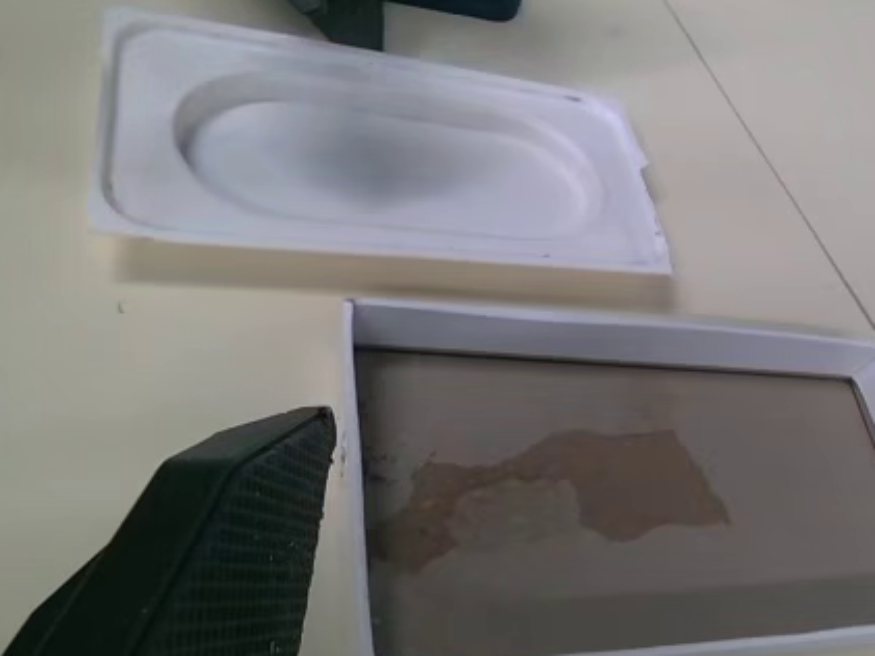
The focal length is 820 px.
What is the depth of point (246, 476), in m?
0.074
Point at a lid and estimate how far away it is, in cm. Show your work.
Position in the image: (254, 140)
Endpoints: (103, 121), (643, 181)
Span in the image = sqrt((643 - 103)^2 + (181 - 121)^2) = 543 px
Actual span: about 17.3 cm
Distance from the camera = focal length * actual span / span in the image = 820 * 17.3 / 543 = 26.1 cm
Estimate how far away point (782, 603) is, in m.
0.223
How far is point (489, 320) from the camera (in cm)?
22.5
